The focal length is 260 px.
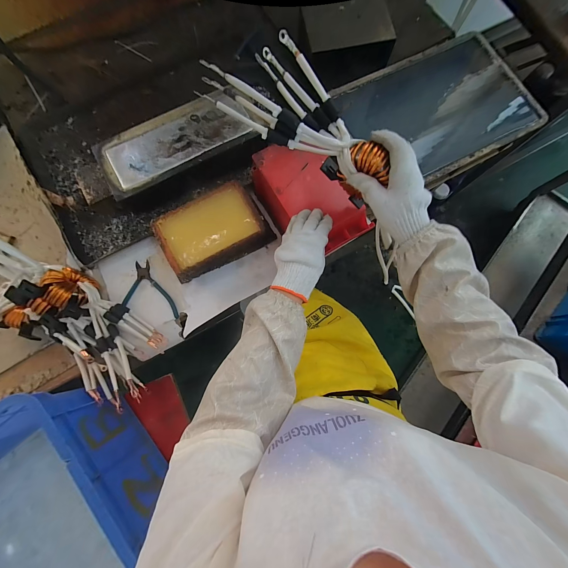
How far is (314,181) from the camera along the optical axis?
0.491 meters

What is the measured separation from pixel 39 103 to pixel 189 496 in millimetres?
968

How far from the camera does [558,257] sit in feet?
2.946

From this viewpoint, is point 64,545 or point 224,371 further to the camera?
point 64,545

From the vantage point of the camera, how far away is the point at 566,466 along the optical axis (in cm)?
19.8

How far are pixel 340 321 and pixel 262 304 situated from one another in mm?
246

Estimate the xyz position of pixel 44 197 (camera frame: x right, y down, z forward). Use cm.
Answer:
(-53.0, -19.2, 56.5)

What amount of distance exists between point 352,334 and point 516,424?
1.011 ft

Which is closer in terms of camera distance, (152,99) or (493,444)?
(493,444)

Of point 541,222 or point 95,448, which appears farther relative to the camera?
point 541,222

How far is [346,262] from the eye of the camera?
1.396m

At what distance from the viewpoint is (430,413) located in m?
1.088

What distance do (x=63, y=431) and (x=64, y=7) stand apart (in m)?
1.011

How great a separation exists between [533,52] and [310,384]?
2441mm

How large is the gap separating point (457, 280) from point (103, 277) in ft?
2.201

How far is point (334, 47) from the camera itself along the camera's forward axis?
60.1 cm

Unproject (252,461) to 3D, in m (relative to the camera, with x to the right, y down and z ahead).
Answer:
(-0.033, 0.185, 0.266)

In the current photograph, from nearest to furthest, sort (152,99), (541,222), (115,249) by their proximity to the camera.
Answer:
(115,249)
(152,99)
(541,222)

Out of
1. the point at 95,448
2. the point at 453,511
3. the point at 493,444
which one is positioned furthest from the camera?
the point at 95,448

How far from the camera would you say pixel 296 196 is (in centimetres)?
48.4

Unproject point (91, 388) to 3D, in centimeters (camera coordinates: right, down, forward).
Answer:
(-39.0, 21.2, 51.8)

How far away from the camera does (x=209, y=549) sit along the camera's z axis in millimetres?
199

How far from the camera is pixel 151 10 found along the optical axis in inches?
28.45
